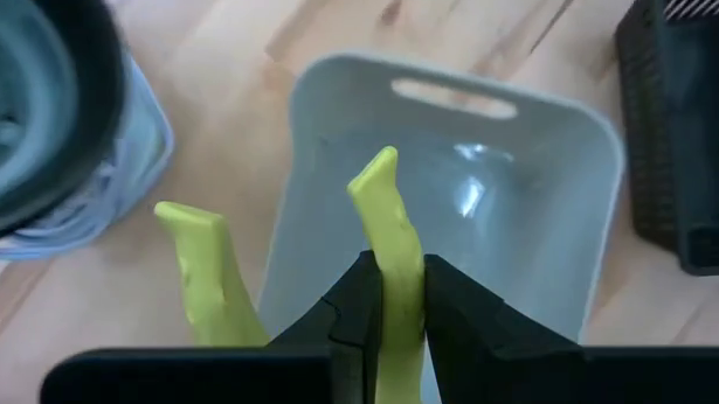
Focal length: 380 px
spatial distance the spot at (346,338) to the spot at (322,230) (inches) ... 6.7
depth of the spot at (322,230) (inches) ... 9.1
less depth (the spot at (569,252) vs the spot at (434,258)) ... spot at (434,258)
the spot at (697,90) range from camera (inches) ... 8.7
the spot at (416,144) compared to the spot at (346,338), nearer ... spot at (346,338)
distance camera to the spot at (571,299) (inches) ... 6.3
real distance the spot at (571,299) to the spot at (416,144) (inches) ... 4.6
